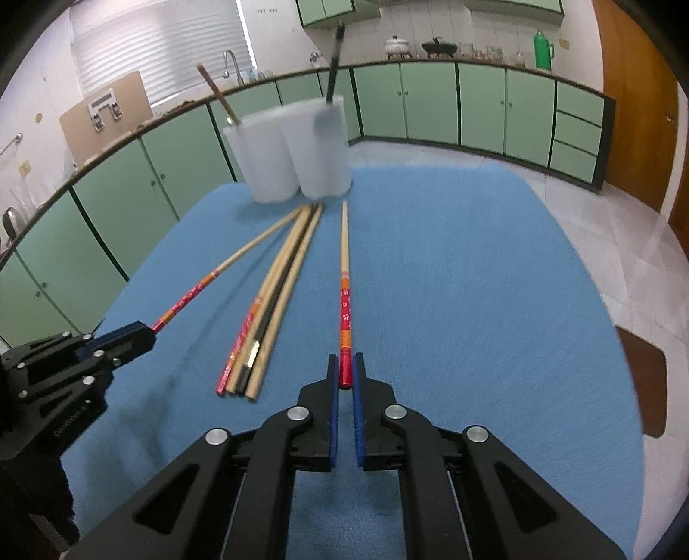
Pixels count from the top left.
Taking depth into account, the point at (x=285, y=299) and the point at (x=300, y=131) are 0.19 meters apart.
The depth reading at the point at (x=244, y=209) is 0.35 meters.
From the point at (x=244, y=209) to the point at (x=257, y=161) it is 0.08 meters.
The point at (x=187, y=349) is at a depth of 0.19 meters.
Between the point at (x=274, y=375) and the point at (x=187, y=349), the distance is 0.09 meters.
